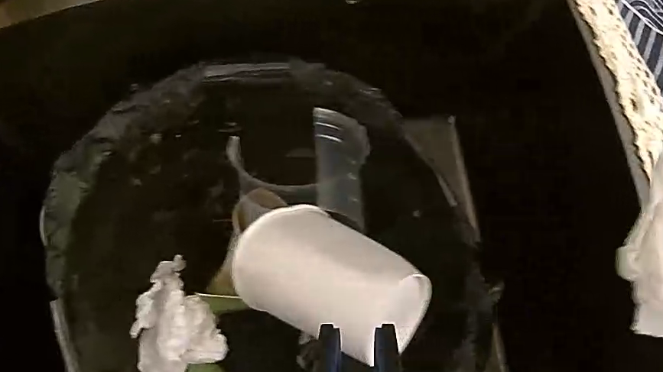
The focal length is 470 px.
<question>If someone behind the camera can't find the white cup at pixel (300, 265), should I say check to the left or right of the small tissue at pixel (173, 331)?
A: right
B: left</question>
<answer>A</answer>
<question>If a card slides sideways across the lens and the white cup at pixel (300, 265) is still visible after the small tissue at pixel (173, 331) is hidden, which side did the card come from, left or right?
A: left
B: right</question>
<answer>A</answer>
